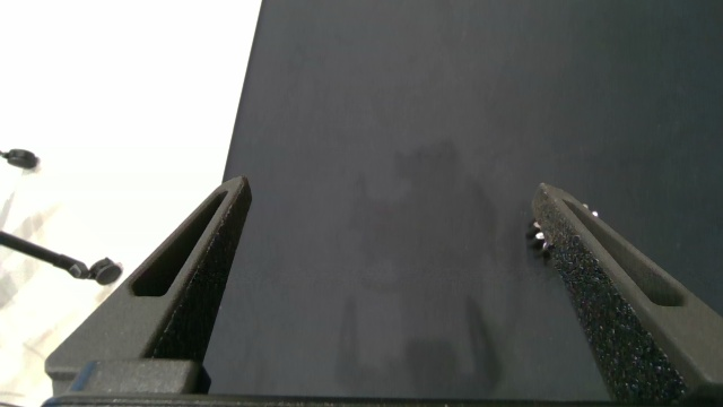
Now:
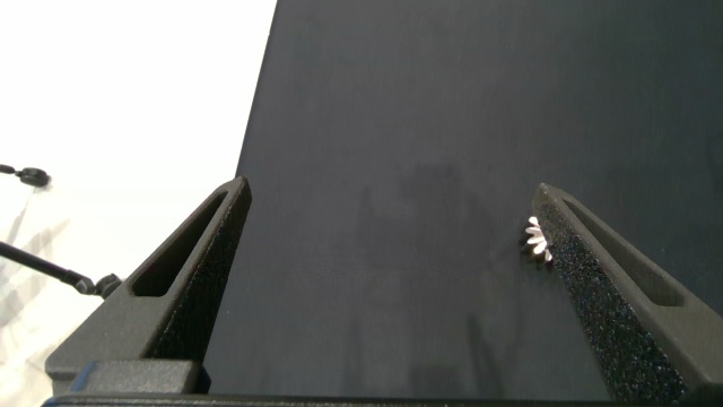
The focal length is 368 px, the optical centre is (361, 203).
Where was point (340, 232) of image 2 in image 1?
[337, 222]
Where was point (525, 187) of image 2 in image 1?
[532, 175]
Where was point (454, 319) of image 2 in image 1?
[455, 314]
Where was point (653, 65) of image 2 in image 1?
[673, 44]
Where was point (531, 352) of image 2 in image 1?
[535, 349]
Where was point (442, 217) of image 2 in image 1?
[444, 207]
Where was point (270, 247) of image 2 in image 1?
[264, 237]
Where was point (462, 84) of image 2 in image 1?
[467, 64]
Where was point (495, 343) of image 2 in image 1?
[497, 339]
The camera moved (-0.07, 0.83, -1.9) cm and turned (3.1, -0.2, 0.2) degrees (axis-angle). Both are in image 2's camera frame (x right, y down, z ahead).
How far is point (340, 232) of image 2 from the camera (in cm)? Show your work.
Match in image 1: (337, 222)
Lens distortion: small
With the camera's turn undone = (337, 222) rotated by (-3.1, 0.2, -0.2) degrees = (338, 242)
Shift in y = 242 - 232 = 10 px
Pixels from centre = 242 - 203 = 39 px
Depth = (focal length * move down - pixels from centre * move ahead) / shift = (368 * 0.83 - 39 * (-1.9)) / 10 = (305.44 - (-74.1)) / 10 = 379.54 / 10 = 38.0 cm
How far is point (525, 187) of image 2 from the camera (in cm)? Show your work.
Match in image 1: (532, 175)
Lens distortion: small
With the camera's turn undone = (532, 175) rotated by (-3.1, 0.2, -0.2) degrees = (533, 194)
Shift in x = 533 - 525 = 8 px, too small to triangulate
Estimated depth ~ 36.3 cm
